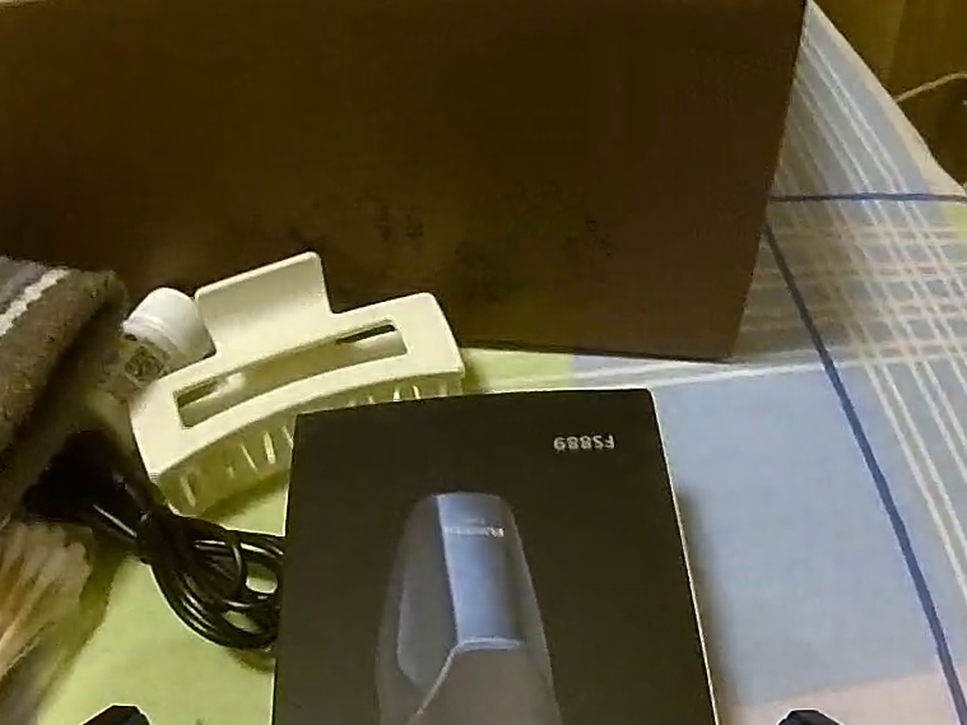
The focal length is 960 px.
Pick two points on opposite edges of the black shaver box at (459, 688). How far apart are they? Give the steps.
Actual span ~ 7.5 cm
Edge pixels: (275, 688), (710, 688)
Span in the image = 710 - 275 = 435 px
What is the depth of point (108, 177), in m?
0.234
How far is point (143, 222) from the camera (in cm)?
24.8
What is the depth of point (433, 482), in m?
0.192
